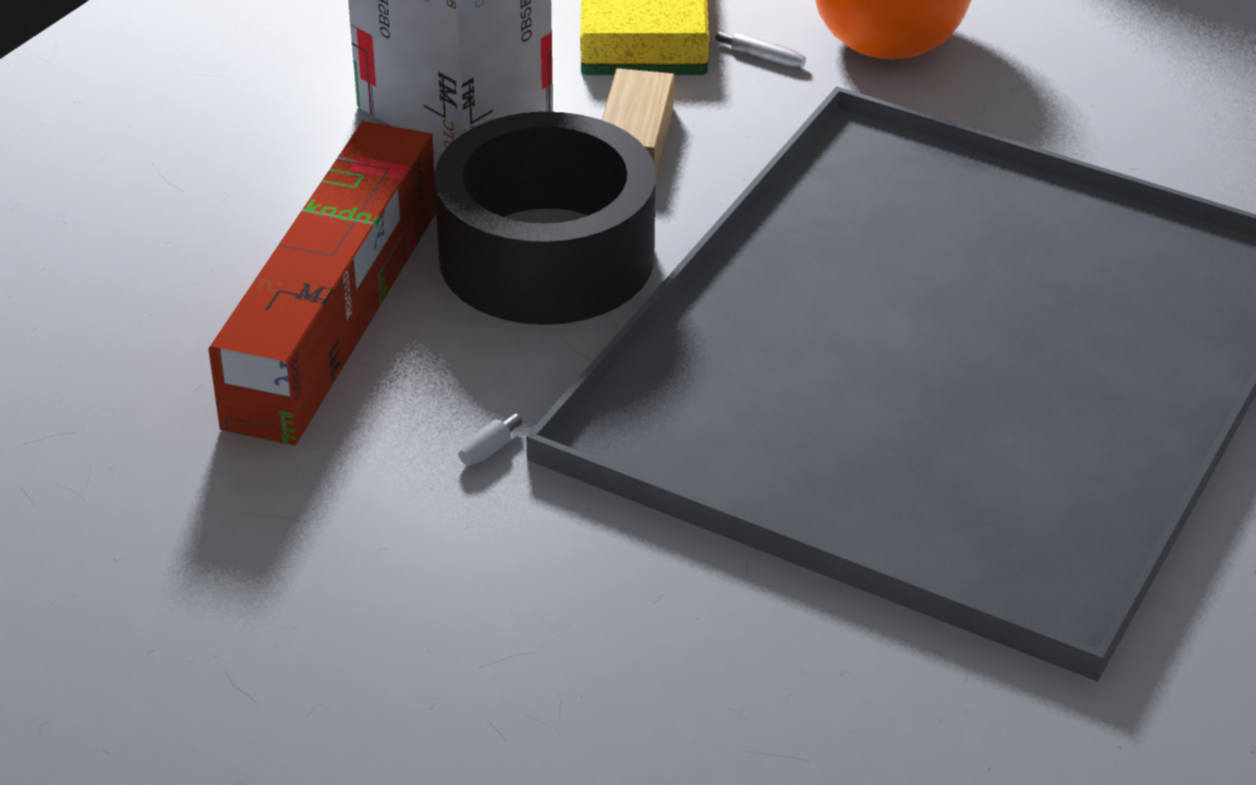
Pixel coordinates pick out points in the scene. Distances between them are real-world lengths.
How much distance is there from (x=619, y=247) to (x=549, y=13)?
0.525ft

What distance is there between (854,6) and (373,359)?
1.073 feet

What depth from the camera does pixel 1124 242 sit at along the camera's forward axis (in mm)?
1145

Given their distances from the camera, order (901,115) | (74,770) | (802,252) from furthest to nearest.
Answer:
(901,115) > (802,252) > (74,770)

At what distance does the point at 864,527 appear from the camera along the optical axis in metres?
0.998

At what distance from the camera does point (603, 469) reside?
1010 millimetres

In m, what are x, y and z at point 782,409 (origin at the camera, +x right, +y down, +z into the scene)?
(0.068, 0.008, 1.053)

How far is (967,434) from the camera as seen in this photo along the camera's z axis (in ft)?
3.417

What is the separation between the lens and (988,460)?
102.9 cm

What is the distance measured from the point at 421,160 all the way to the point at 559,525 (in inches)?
8.55

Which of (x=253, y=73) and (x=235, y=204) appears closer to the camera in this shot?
(x=235, y=204)

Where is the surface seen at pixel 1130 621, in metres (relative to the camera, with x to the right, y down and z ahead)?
(0.201, 0.092, 0.961)

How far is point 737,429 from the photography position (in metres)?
1.043

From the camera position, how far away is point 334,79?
1.253m

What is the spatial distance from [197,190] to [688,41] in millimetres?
264

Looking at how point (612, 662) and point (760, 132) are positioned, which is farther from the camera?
point (760, 132)

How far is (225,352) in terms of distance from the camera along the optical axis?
1013mm
